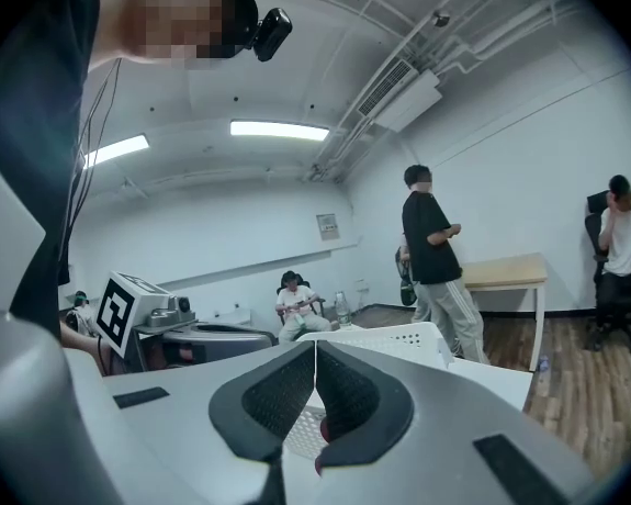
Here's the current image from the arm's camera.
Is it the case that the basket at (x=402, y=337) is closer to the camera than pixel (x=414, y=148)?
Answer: Yep
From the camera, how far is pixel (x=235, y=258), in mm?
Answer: 2687 mm
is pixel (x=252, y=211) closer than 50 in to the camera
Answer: Nope
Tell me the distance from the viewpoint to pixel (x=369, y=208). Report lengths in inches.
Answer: 128.3 in
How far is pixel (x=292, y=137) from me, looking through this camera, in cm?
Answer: 252.5 cm
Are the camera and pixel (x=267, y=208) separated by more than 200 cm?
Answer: Yep
